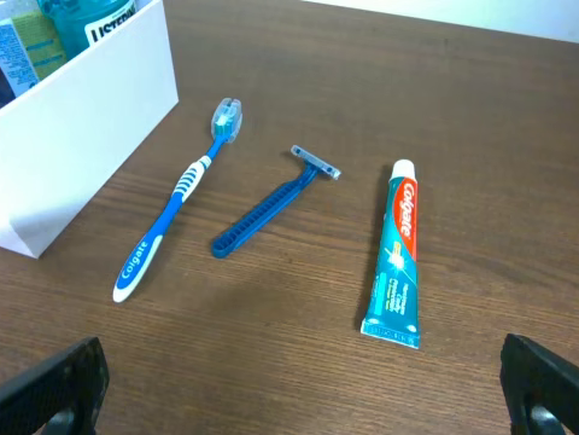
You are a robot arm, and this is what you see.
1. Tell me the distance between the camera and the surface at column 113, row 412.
Approx. 0.197 metres
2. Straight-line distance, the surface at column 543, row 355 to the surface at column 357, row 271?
Approx. 0.182 metres
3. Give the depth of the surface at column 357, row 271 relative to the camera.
Approx. 0.262 metres
